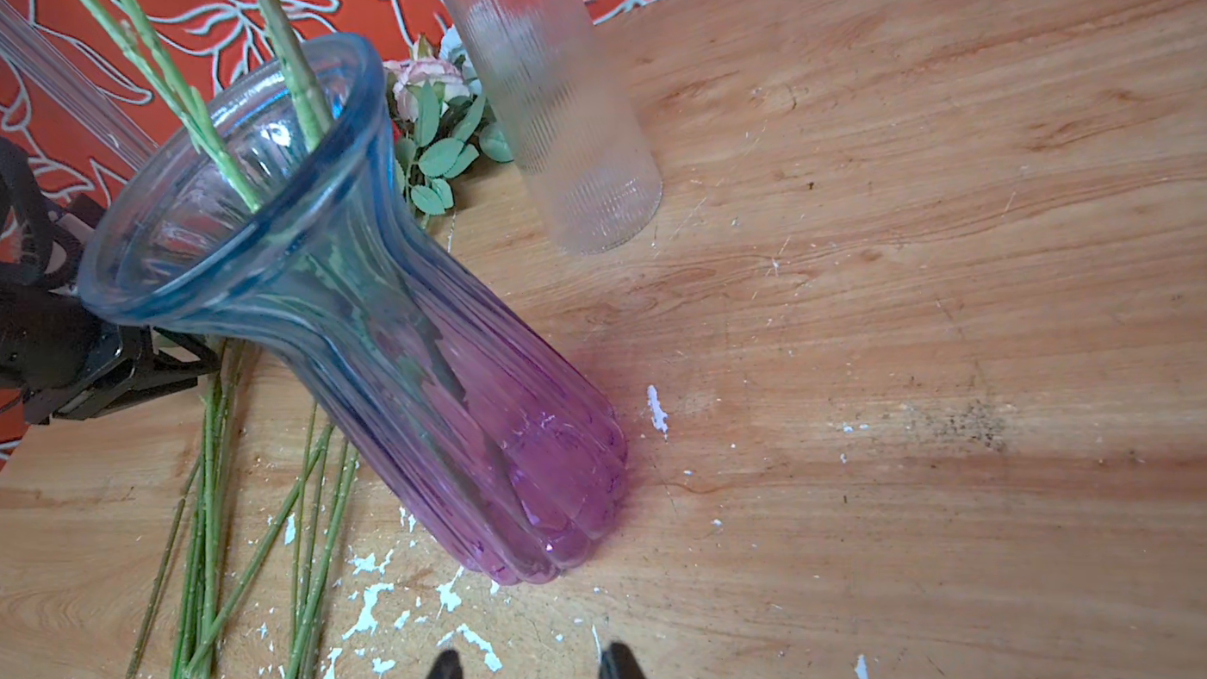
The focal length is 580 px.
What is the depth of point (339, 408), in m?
0.193
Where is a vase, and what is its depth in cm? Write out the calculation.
Position in the image: (475, 420)
Endpoints: (173, 137), (626, 448)
Apparent span = √((626 - 173)² + (448 - 137)²) = 549 px
Physical span ≈ 21.7 cm
Depth = focal length · physical span / apparent span = 580 · 21.7 / 549 = 22.9 cm
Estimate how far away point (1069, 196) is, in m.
0.276
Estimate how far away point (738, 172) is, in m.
0.380
